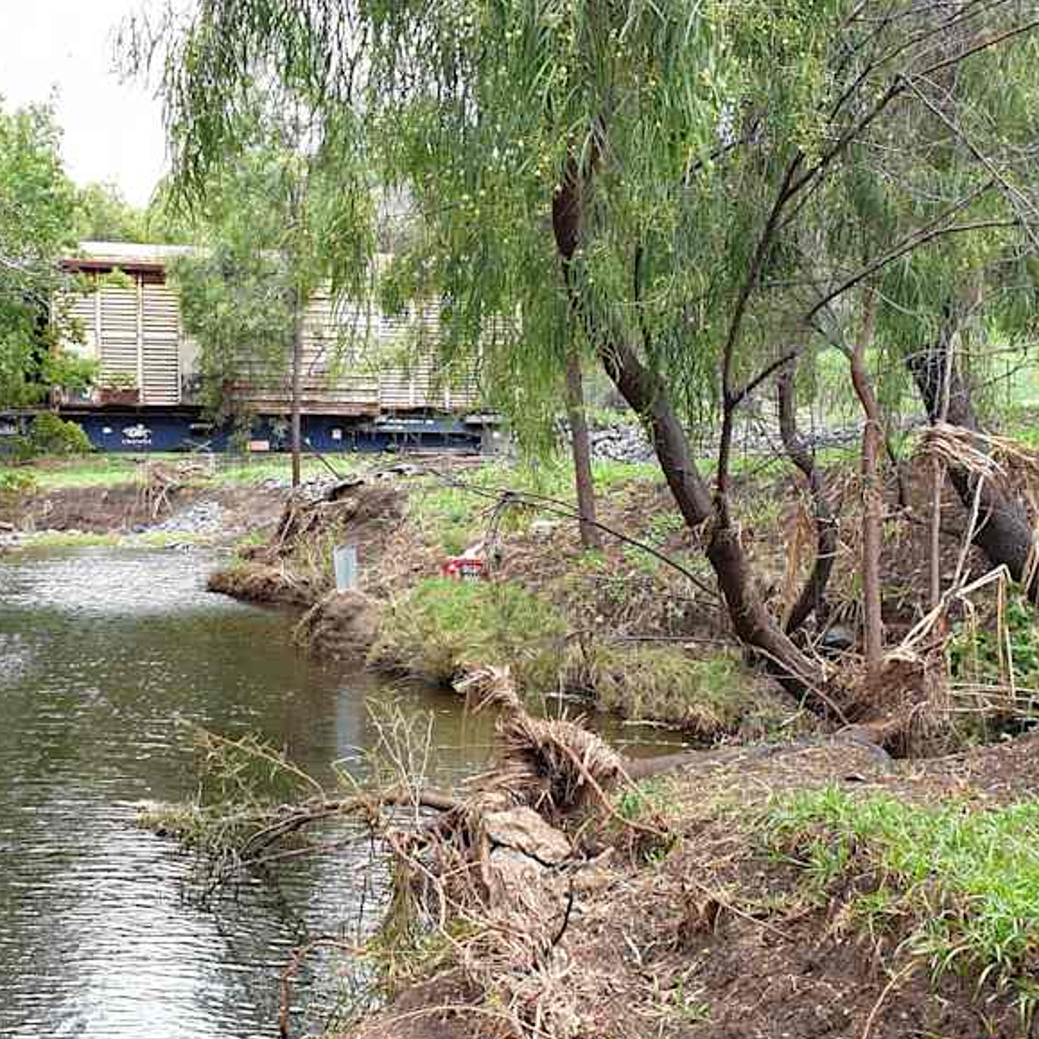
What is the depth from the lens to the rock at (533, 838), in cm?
600.0
